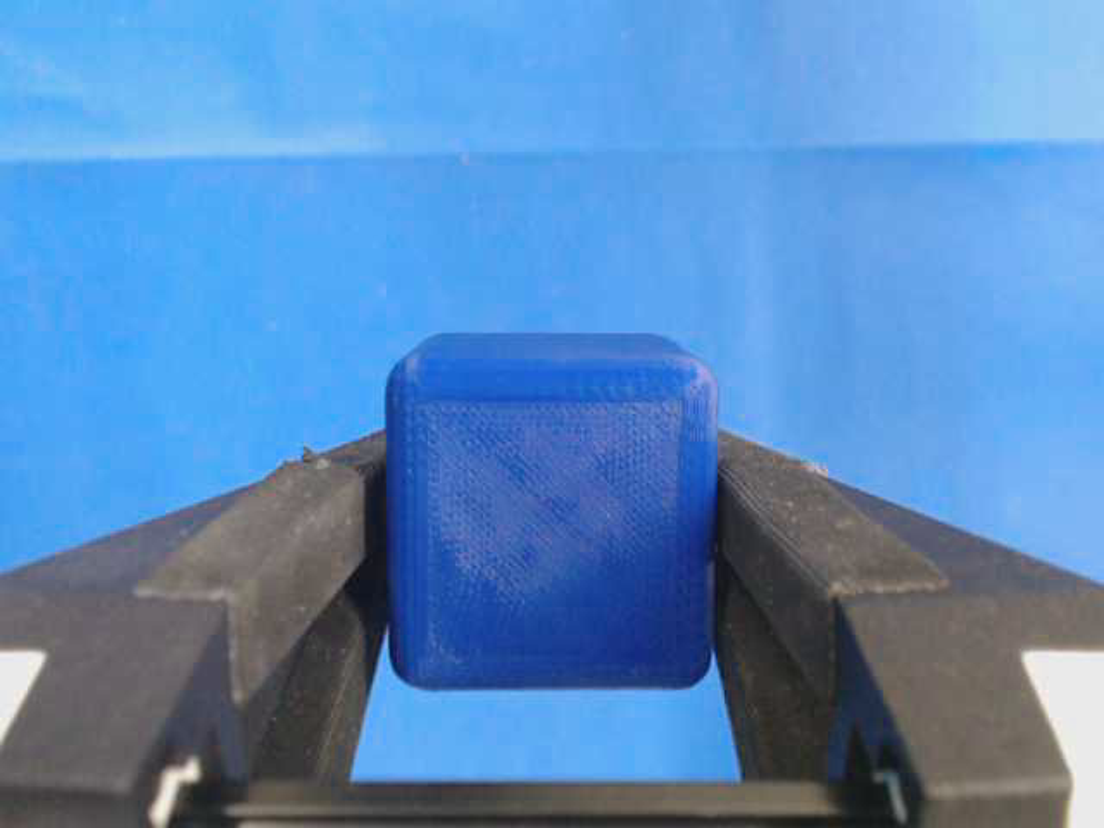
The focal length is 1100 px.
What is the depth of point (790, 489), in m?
0.12
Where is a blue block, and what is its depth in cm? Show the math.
Position in the image: (554, 456)
Endpoints: (388, 511), (713, 511)
Size in pixels = 713 − 388 = 325 px
Physical size ≈ 3.8 cm
Distance = focal length × physical size ÷ size in pixels = 1100 × 3.8 ÷ 325 = 12.9 cm
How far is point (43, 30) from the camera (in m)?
0.32
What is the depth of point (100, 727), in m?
0.09
